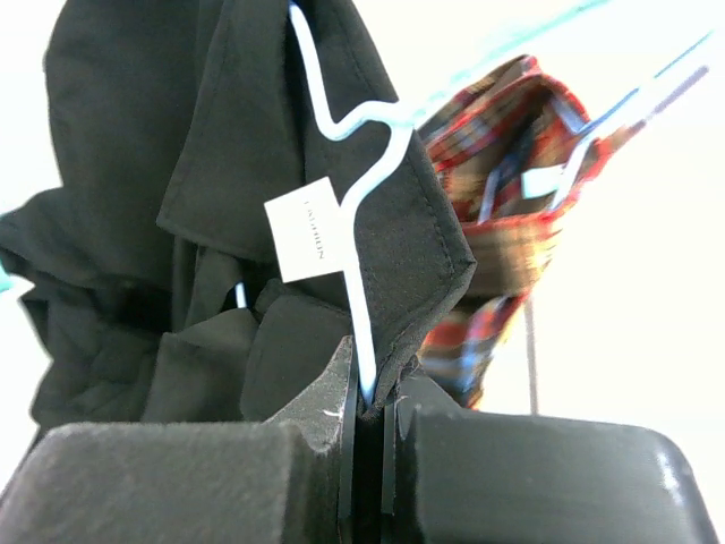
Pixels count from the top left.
Operator: Tell me the distance from the camera to the surface at <588, 172>. Answer in cm. Leave out the unit.
Robot: 26.9
Operator: The surface at <595, 400> vs the surface at <465, 135>: is the first one nearer the camera? Answer yes or no.
Robot: no
Operator: Check whether the distance from the camera to the surface at <664, 251> exceeds 70 centimetres. Answer yes or no.
Robot: no
Operator: dist the surface at <563, 226> to the surface at <600, 153>, in cm? Leave out the unit.
Robot: 6.8
Operator: Of the two, the surface at <583, 281> and the surface at <600, 153>, which one is farther back?
Robot: surface at <583, 281>
Operator: Depth to the surface at <563, 226>, please. Answer in cm. Leave out the unit.
Robot: 24.5
